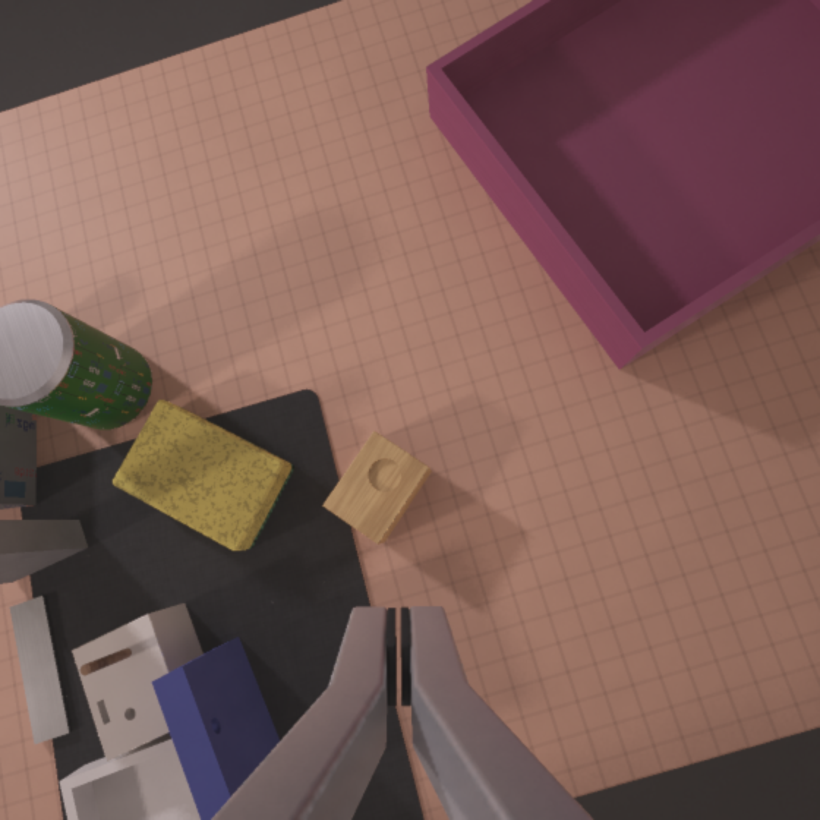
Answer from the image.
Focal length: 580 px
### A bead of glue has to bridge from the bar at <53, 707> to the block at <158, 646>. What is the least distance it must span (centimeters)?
4.8 centimetres.

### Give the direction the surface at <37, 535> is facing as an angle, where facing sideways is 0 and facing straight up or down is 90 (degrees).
0°.

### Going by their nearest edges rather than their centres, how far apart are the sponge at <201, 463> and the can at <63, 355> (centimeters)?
2.4 centimetres.

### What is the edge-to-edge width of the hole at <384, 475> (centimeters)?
2.4 centimetres.

